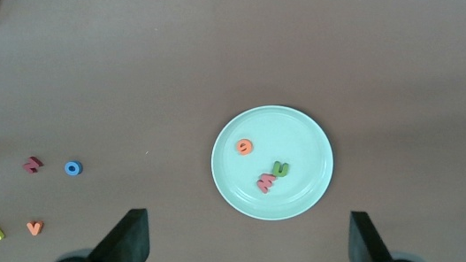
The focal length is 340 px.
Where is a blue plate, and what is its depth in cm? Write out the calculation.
Pixel: (283, 134)
Endpoints: (211, 162), (332, 162)
Size in pixels = 332 − 211 = 121 px
Actual size ≈ 19.8 cm
Depth = focal length × actual size ÷ size in pixels = 340 × 19.8 ÷ 121 = 55.6 cm
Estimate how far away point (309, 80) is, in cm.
55.6
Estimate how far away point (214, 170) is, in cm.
55.8
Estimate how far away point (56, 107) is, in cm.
56.9
